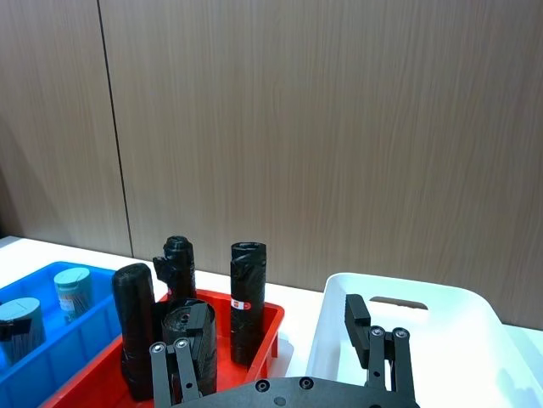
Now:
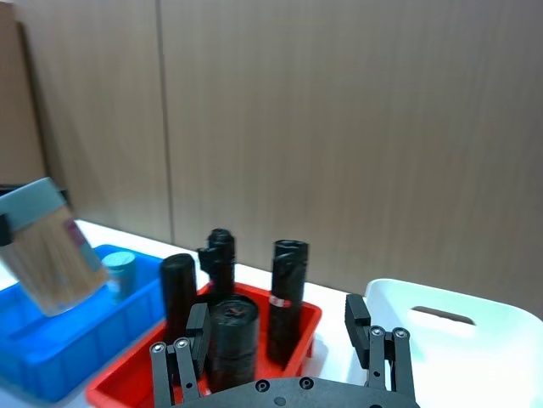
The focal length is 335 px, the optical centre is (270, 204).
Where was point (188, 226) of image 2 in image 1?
[147, 237]
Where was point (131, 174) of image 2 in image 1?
[83, 187]
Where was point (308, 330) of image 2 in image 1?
[271, 330]
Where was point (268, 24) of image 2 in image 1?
[215, 29]
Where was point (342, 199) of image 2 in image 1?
[299, 199]
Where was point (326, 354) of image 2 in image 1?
[291, 353]
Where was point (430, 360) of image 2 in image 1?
hidden
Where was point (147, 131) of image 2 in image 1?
[97, 141]
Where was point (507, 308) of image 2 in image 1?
[455, 291]
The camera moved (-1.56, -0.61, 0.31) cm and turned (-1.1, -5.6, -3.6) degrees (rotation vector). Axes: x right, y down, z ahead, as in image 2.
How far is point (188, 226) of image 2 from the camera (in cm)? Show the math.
Match in image 1: (147, 237)
Lens distortion: small
With the camera's turn undone = (147, 237) rotated by (1.1, 5.6, 3.6) degrees = (182, 223)
Shift in x = 182 − 188 = -6 px, too small to triangulate
Depth by eye ≈ 73.9 cm
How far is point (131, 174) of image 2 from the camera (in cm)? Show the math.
Match in image 1: (83, 187)
Lens distortion: small
With the camera's turn undone = (83, 187) rotated by (1.1, 5.6, 3.6) degrees = (125, 171)
Shift in x = 125 − 131 = -6 px, too small to triangulate
Depth by eye ≈ 76.3 cm
